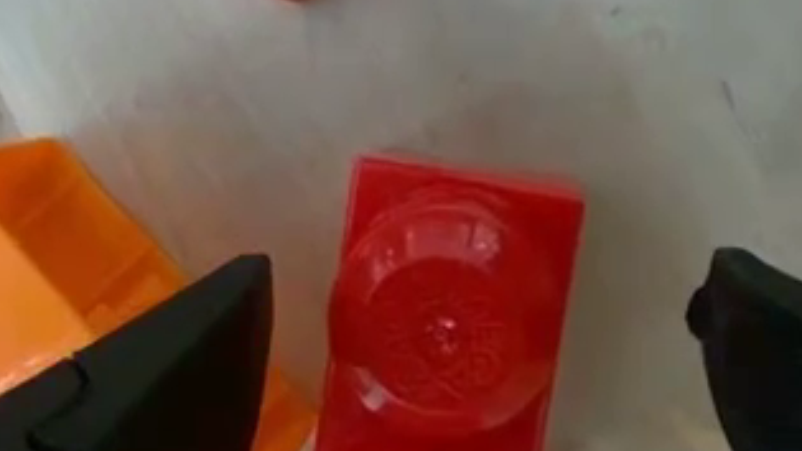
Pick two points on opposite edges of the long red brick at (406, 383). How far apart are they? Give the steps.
True size ≈ 2.7 cm
Endpoints: (326, 370), (547, 407)
Apparent size = √((547 − 326)² + (407 − 370)²) = 224 px
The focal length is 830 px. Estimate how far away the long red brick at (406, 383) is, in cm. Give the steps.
Depth = focal length × true size ÷ apparent size = 830 × 2.7 ÷ 224 = 10.0 cm
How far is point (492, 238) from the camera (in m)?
0.09
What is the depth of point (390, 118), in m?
0.13
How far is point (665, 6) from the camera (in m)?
0.12
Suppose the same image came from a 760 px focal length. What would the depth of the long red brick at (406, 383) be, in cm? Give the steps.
Depth = focal length × true size ÷ apparent size = 760 × 2.7 ÷ 224 = 9.2 cm
